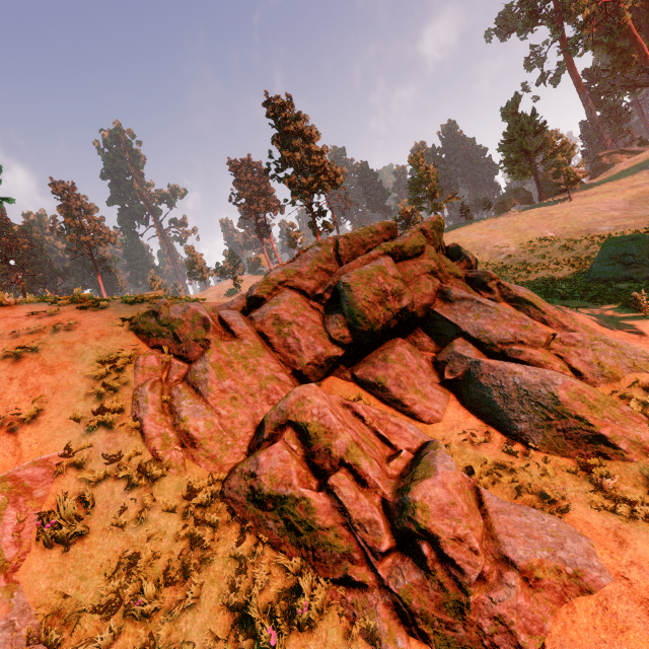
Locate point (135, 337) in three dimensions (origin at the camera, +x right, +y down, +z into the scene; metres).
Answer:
(-4.44, 0.30, 7.62)

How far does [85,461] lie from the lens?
5.17 meters

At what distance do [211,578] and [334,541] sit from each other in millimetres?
1756

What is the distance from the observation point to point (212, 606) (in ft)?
13.8

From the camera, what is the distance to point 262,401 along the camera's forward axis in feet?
21.4

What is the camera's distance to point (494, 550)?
4.14m

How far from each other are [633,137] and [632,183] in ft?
143

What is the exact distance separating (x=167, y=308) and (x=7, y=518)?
437cm

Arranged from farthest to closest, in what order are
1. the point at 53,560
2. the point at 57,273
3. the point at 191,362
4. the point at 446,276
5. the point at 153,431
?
1. the point at 57,273
2. the point at 446,276
3. the point at 191,362
4. the point at 153,431
5. the point at 53,560

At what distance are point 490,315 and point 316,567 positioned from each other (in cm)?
703

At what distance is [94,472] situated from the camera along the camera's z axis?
17.1ft

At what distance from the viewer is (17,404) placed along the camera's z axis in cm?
566

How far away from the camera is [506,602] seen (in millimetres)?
3789

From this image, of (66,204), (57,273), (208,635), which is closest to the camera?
(208,635)

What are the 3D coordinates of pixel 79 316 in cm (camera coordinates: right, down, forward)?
(-597, -19, 791)

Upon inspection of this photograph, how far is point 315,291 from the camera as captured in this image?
8656 mm

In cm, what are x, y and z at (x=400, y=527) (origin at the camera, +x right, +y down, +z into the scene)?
(99, 265, 423)

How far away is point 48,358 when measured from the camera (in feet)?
21.4

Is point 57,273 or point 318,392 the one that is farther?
point 57,273

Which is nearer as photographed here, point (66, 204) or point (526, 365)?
point (526, 365)

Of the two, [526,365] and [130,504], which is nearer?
[130,504]

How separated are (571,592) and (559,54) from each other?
92135 mm

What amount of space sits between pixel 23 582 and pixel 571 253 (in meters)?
36.1
